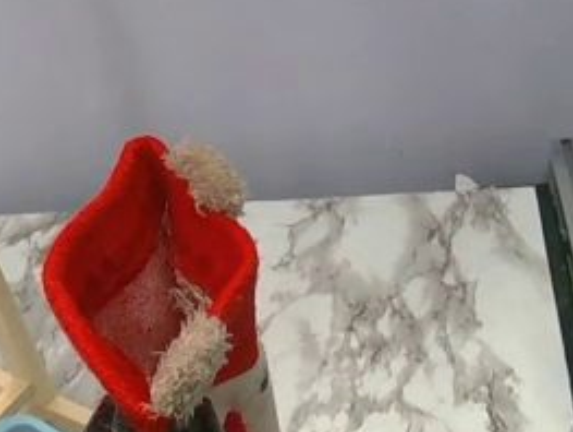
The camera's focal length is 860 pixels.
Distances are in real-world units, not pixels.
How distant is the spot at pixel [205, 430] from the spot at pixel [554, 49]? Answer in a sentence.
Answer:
The actual distance between the spot at pixel [554, 49] and the spot at pixel [205, 430] is close to 0.633 meters.
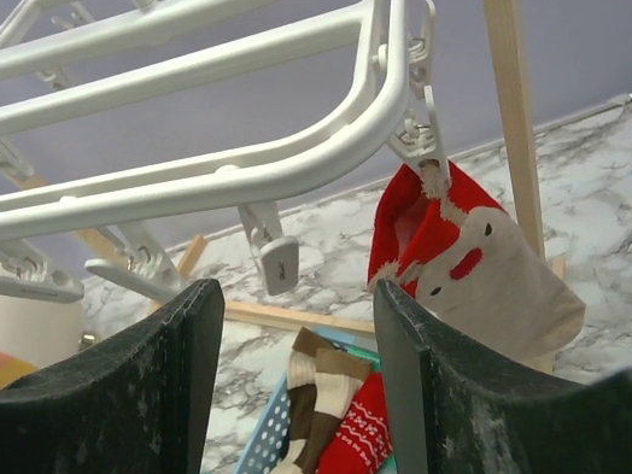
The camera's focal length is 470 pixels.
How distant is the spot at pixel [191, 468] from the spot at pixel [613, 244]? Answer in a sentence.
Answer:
The actual distance between the spot at pixel [613, 244] and the spot at pixel [191, 468] is close to 0.595 meters.
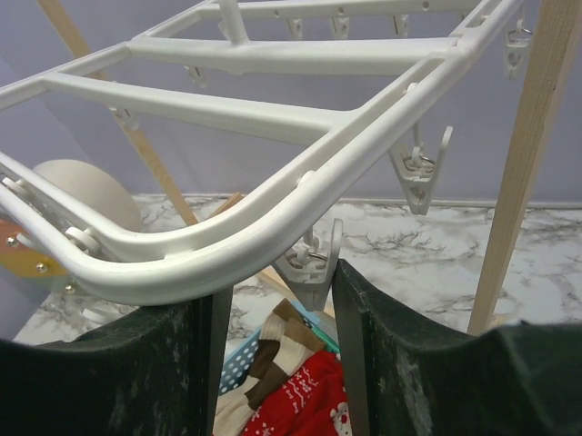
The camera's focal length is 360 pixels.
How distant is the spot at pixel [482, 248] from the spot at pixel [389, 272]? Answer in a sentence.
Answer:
The actual distance between the spot at pixel [389, 272] and the spot at pixel [482, 248] is close to 0.165 meters.
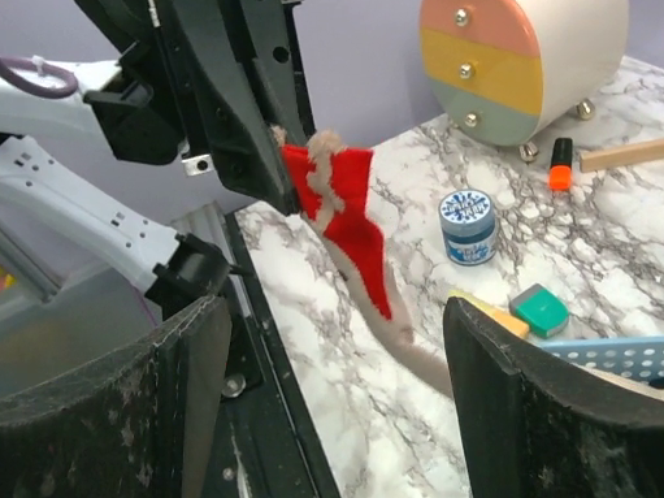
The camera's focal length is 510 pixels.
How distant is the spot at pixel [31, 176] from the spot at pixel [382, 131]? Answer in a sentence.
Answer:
The actual distance between the spot at pixel [382, 131] and the spot at pixel [31, 176] is close to 0.570 meters.
